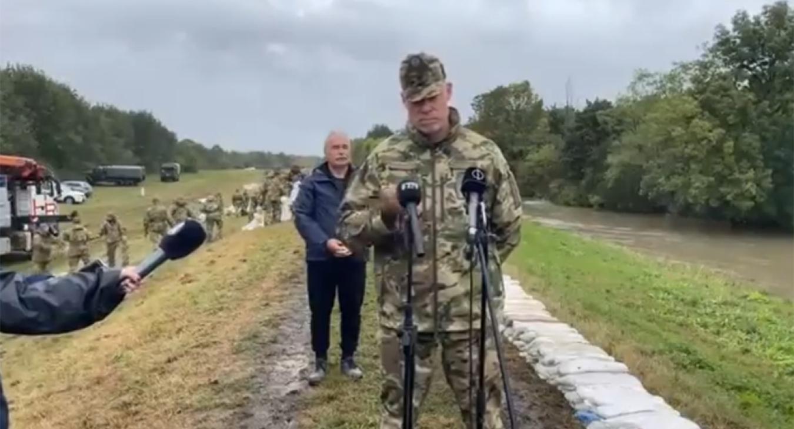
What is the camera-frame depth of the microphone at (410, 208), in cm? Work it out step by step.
Opposite edges: (411, 179), (415, 255)
Physical span parallel to the image plane ~ 22.2 cm
Span in the image = sqrt((415 - 411)**2 + (255 - 179)**2) = 76 px
Focal length ~ 860 px
Depth = focal length * physical span / span in the image = 860 * 22.2 / 76 = 251.2 cm
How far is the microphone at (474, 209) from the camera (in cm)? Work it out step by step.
Opposite edges: (473, 167), (473, 241)
Physical span parallel to the image plane ~ 22.3 cm
Span in the image = 241 - 167 = 74 px
Depth = focal length * physical span / span in the image = 860 * 22.3 / 74 = 259.2 cm
